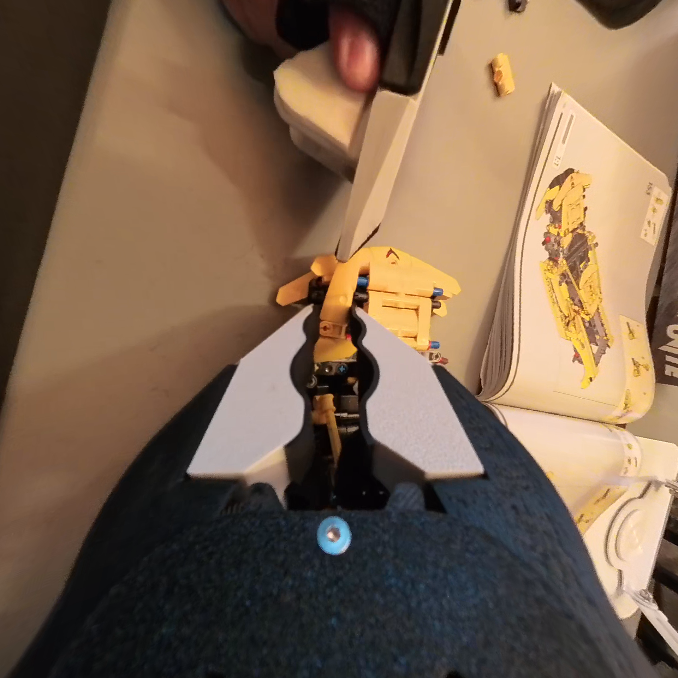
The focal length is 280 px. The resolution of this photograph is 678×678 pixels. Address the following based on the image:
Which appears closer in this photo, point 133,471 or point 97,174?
point 133,471

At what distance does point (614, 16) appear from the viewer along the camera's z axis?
12.6 cm

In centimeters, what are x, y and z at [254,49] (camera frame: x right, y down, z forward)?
(-4.7, -16.0, 15.7)

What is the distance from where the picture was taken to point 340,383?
0.511 ft

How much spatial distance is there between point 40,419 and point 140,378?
0.149 feet

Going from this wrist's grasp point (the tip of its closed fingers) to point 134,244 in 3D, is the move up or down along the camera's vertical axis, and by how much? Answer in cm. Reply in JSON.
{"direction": "up", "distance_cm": 3.4}

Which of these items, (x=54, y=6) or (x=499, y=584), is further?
(x=54, y=6)

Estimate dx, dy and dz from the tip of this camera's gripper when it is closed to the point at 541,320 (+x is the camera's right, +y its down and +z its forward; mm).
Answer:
(166, 0, 79)

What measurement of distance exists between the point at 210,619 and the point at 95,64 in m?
0.22

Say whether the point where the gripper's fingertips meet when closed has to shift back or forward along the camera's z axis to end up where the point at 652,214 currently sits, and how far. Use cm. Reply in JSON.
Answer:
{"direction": "forward", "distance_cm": 13.9}

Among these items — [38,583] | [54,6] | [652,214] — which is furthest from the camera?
[652,214]

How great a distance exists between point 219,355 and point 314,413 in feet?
0.21

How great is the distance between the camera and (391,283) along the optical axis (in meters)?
0.16

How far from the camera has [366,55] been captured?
100 millimetres

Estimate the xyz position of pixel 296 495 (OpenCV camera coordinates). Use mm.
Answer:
(-22, 82, 148)

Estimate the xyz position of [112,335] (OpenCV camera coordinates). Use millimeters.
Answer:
(-117, -2, 147)

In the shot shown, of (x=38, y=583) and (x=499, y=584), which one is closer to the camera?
(x=499, y=584)

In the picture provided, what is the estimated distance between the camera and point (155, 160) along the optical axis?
14.6cm

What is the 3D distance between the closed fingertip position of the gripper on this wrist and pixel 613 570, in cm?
47.1

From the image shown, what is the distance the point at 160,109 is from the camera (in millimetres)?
145

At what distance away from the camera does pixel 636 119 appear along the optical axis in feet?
0.90

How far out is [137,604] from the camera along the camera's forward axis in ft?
0.14

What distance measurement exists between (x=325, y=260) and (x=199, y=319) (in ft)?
0.26

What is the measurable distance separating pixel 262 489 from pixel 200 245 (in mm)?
142

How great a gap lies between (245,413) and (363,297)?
9.5 cm

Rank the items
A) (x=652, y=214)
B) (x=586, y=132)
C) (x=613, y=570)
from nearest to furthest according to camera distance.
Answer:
(x=586, y=132) < (x=652, y=214) < (x=613, y=570)

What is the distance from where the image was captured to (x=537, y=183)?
0.767ft
